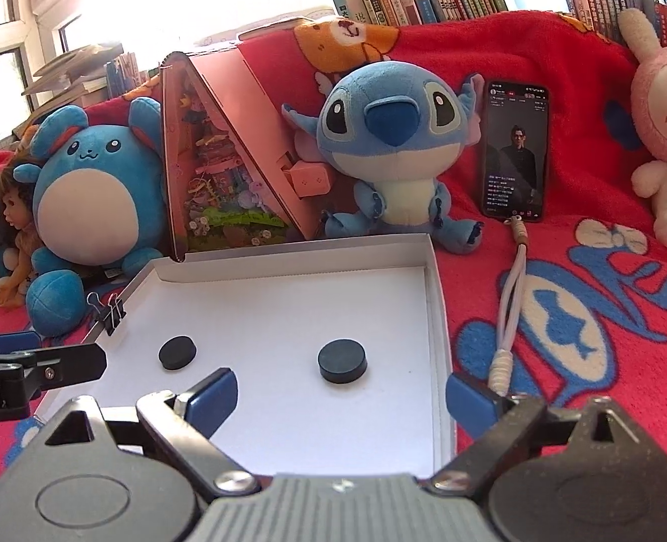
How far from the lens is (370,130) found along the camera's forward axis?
1.036 ft

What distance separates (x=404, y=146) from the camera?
31.7 centimetres

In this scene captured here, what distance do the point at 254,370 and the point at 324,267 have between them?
0.129 meters

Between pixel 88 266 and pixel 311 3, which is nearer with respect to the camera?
pixel 88 266

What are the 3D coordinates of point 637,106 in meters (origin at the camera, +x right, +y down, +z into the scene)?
(0.351, -0.198, 0.295)

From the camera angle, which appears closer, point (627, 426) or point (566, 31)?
point (627, 426)

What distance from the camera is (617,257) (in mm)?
295

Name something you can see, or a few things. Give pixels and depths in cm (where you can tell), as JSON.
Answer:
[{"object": "white cord", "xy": [510, 311]}, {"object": "box", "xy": [435, 286], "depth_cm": 28.0}, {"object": "phone", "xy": [516, 150], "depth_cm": 38.2}]

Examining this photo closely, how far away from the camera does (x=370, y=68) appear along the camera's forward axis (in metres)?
0.321

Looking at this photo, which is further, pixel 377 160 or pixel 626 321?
pixel 377 160

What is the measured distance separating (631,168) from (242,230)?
487 millimetres

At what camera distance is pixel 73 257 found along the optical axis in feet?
1.298

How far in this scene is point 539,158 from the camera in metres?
0.374

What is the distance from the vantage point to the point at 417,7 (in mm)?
394

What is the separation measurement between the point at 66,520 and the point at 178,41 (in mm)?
786

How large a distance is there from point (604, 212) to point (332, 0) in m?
0.424

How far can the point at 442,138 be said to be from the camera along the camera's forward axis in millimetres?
322

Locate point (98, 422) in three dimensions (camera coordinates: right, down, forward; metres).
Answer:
(-0.054, 0.034, 0.067)
